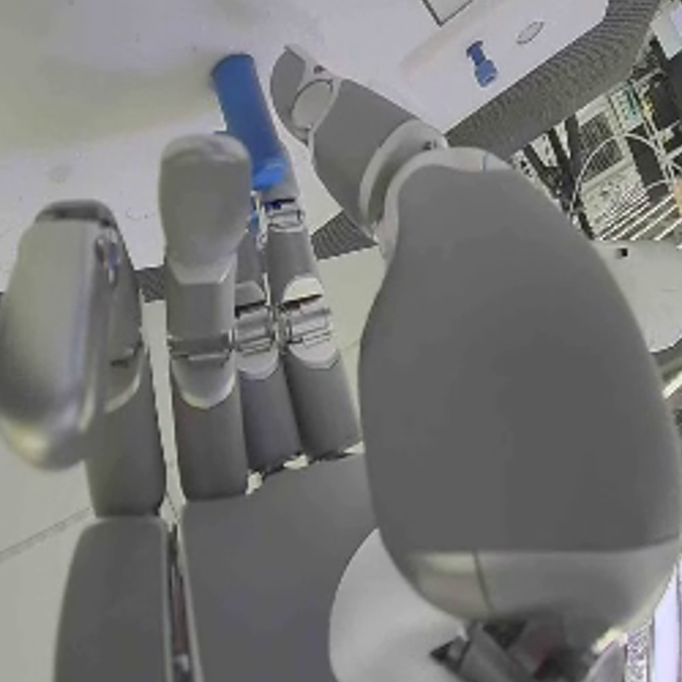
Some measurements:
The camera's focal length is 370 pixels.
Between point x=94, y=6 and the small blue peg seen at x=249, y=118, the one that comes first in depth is point x=94, y=6.
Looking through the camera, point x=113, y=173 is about 14.7 cm away.
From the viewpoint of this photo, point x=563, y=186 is 66.1 cm away.
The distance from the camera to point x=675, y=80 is 158.5 cm.
